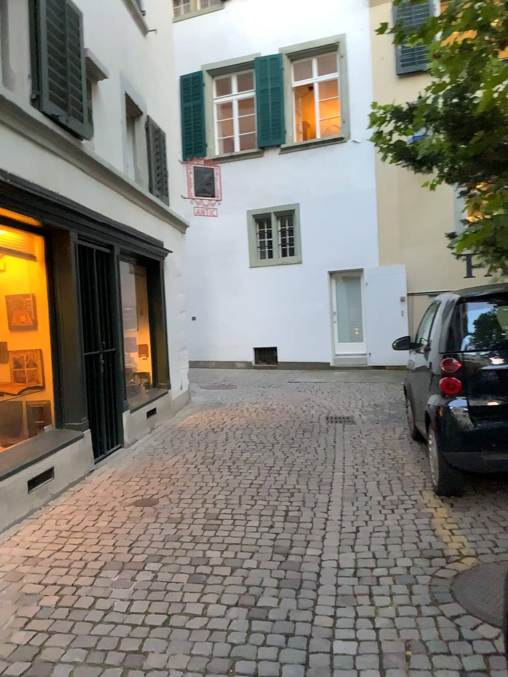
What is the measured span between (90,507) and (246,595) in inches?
66.5

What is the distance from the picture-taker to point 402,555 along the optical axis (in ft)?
10.5

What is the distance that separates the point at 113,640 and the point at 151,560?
761 mm

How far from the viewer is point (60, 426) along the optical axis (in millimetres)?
4930

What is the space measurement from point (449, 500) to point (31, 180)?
380 centimetres

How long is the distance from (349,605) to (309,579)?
32 cm

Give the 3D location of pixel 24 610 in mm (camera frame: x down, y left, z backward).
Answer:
(1321, 1081, -2670)

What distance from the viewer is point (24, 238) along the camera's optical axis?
4.50m

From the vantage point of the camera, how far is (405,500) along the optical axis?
4.08 m

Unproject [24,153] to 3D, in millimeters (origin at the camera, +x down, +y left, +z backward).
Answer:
(-1326, 1708, -4219)

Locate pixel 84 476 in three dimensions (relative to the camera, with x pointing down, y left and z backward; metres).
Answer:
(1.24, 1.44, -4.85)

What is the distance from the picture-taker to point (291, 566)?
3121mm

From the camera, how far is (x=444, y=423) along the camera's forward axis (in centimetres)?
394

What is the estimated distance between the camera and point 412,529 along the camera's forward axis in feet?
11.6

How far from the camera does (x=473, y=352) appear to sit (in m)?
3.92

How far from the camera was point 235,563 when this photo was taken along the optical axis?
316 centimetres
